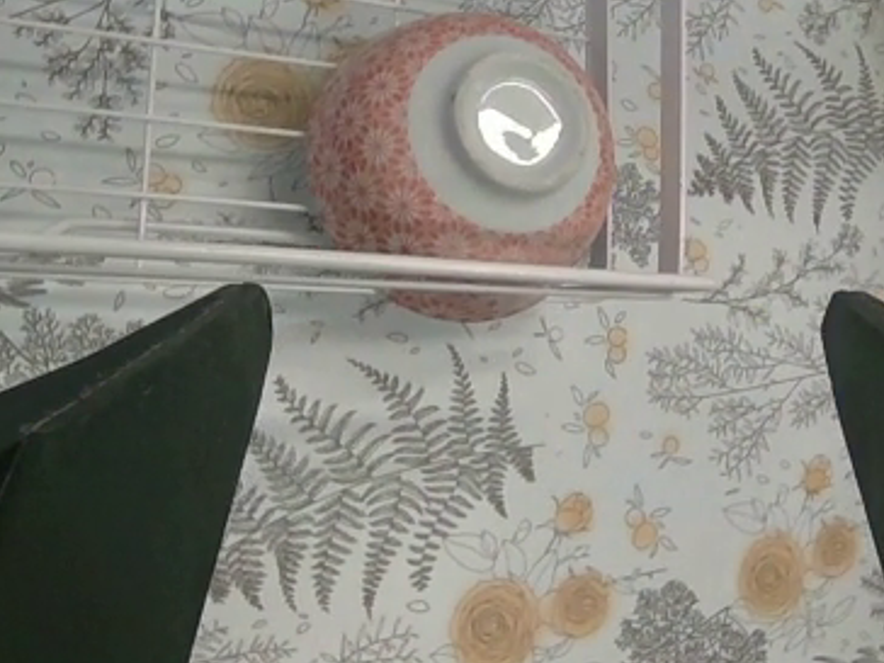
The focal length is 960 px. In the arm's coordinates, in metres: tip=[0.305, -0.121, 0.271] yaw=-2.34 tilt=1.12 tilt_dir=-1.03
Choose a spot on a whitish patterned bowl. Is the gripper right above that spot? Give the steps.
Whitish patterned bowl: pixel (457, 132)
Spot straight below the gripper: (244, 342)
Offset right in the picture: about 0.041 m
Offset up in the picture: about 0.064 m
Picture right, in the arm's axes = (cos(yaw), sin(yaw)) = (cos(-2.34), sin(-2.34)) = (-0.696, -0.718)
Picture up, in the arm's axes = (-sin(yaw), cos(yaw)) = (0.718, -0.696)
Move = offset right * picture right + offset up * picture up = 0.041 * (-0.696, -0.718) + 0.064 * (0.718, -0.696) = (0.017, -0.074) m
Target = tip + move = (0.305, -0.121) + (0.017, -0.074) = (0.322, -0.195) m
Distance to move = sqrt(0.017^2 + (-0.074)^2) = 0.076 m
Lined up (within 0.02 m)? 0.076 >= 0.02, so no
